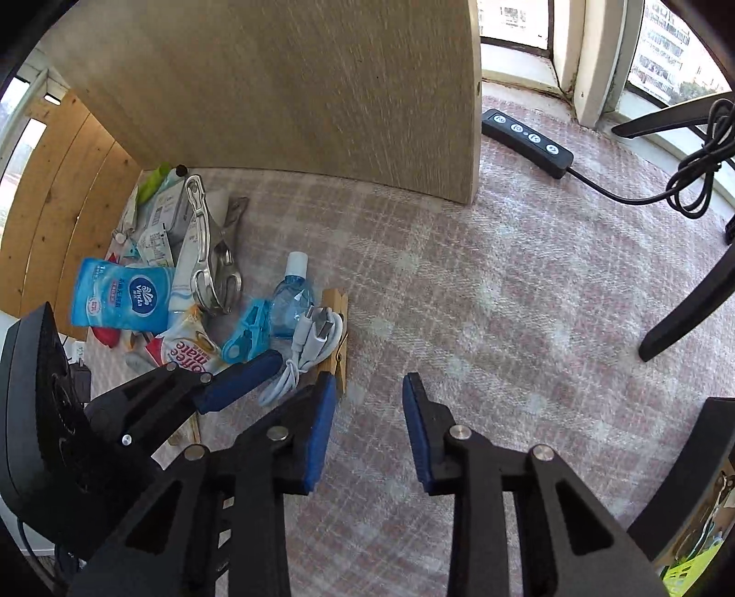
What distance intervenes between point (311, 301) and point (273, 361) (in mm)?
43

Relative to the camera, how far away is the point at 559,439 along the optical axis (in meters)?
0.113

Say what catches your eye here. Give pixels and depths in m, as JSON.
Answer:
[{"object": "checked cloth", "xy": [460, 285], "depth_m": 0.146}]

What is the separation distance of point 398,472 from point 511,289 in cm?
11.8

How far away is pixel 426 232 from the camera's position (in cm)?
15.8

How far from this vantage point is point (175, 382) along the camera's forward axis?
0.427 ft

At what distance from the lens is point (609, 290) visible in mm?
116

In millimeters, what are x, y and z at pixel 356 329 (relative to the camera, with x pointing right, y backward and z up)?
(-7, -161, -13)

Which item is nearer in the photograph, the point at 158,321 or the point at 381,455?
the point at 381,455

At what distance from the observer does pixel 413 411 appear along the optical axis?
0.311ft

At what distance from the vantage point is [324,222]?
182mm

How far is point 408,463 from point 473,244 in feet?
0.412

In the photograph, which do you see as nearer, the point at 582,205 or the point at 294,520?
the point at 582,205

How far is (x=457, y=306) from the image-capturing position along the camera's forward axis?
5.72 inches

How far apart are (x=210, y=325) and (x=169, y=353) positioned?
0.042 m

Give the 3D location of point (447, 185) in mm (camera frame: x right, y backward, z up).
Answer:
(44, -145, 67)

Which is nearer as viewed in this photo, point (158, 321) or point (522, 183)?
point (522, 183)

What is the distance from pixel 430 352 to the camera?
14.5 centimetres
